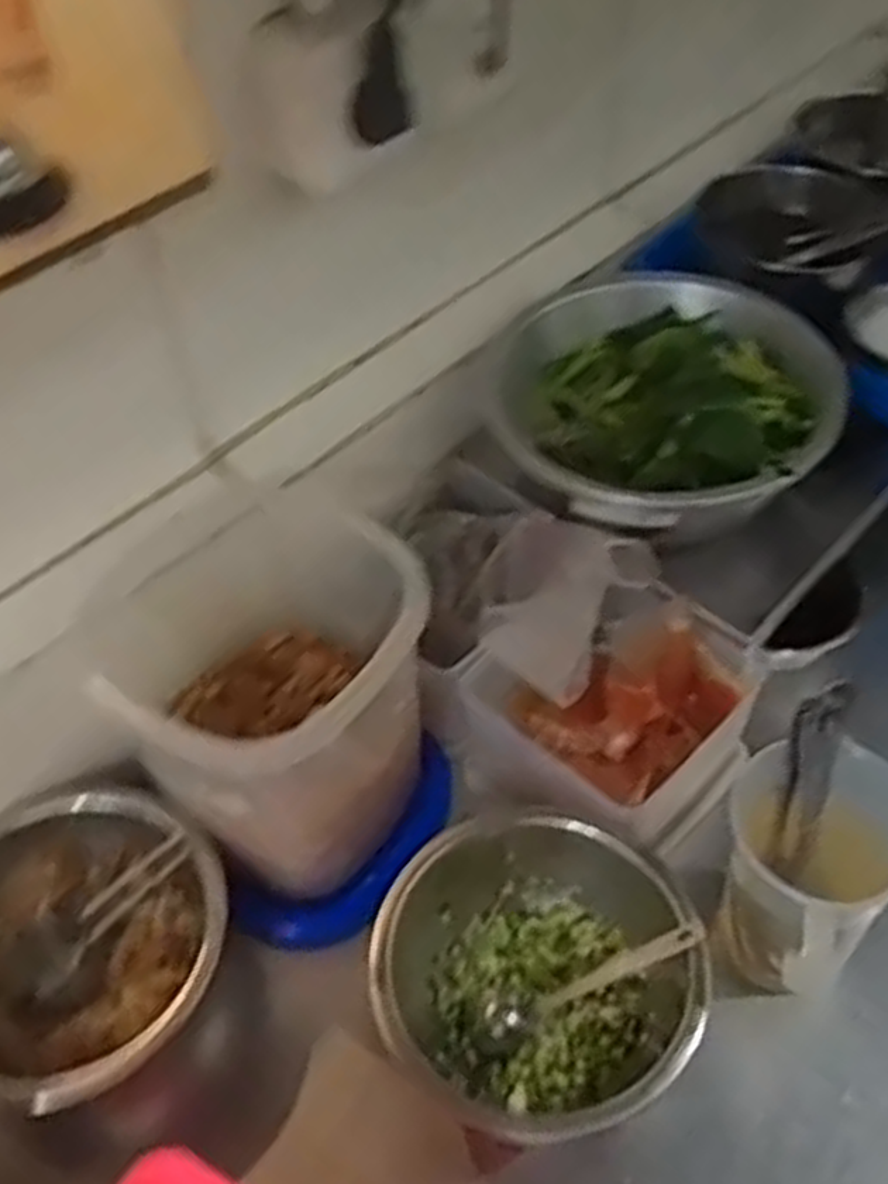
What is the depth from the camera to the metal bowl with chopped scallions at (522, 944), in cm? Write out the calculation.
Edge pixels: (366, 978), (712, 978)
Physical size parallel to the image plane ≈ 18.6 cm
Size in pixels = 712 − 366 = 346 px
Focal length ≈ 1100 px
Distance = focal length × physical size ÷ size in pixels = 1100 × 18.6 ÷ 346 = 59.1 cm
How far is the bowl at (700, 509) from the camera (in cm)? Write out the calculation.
Edge pixels: (474, 402), (847, 402)
Physical size parallel to the image plane ≈ 24.1 cm
Size in pixels = 847 − 474 = 373 px
Distance = focal length × physical size ÷ size in pixels = 1100 × 24.1 ÷ 373 = 71.1 cm
